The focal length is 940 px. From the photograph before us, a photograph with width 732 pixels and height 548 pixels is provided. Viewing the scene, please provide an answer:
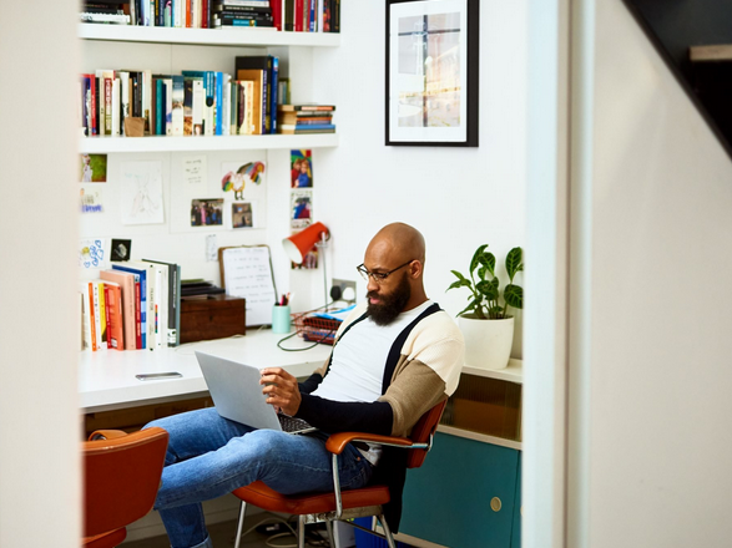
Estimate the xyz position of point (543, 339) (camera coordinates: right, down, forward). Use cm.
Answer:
(31, 12, 168)

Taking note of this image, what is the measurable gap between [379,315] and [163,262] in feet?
3.74

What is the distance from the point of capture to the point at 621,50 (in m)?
1.63

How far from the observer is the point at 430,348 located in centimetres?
298

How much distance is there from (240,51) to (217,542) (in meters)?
2.09

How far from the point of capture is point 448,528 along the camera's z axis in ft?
10.8

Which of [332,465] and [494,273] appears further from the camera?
[494,273]

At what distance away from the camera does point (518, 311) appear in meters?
3.45

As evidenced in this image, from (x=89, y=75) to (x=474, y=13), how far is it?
1.48 metres

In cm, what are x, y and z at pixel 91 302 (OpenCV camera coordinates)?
(-106, 11, 364)

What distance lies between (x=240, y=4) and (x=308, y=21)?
33 centimetres

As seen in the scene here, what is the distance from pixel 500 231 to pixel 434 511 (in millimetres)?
1044

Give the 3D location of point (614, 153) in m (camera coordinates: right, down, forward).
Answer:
(0.43, -0.21, 1.64)

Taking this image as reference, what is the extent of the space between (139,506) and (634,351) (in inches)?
52.8

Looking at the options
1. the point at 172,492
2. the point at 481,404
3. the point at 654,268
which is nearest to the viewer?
the point at 654,268

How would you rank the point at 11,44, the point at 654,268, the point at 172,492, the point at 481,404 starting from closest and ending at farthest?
1. the point at 11,44
2. the point at 654,268
3. the point at 172,492
4. the point at 481,404

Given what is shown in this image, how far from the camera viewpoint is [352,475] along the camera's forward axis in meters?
2.92

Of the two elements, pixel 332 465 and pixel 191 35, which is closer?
pixel 332 465

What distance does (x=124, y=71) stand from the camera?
3691mm

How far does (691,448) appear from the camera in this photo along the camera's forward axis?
1.84 metres

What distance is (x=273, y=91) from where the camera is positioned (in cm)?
401

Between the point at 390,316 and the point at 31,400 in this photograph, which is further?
the point at 390,316

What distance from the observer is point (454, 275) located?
362cm
